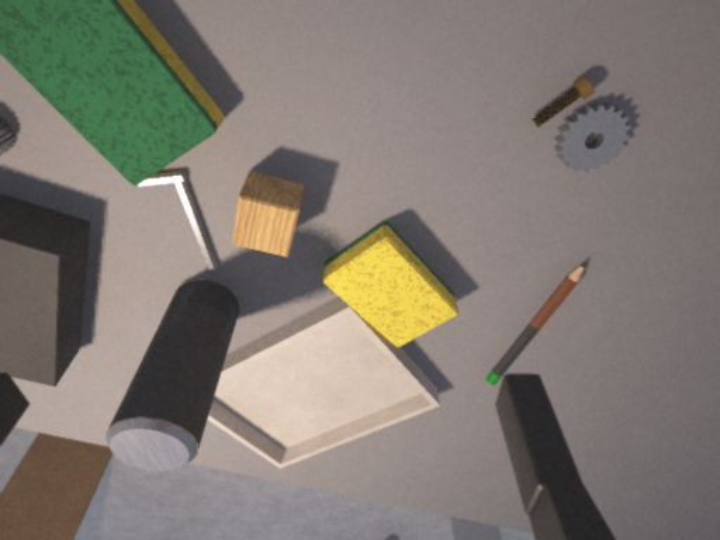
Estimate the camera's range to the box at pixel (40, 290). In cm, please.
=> ~30.7 cm
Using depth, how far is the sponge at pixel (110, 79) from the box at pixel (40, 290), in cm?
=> ~15.7 cm
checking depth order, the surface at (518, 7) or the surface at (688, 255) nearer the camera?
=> The surface at (518, 7)
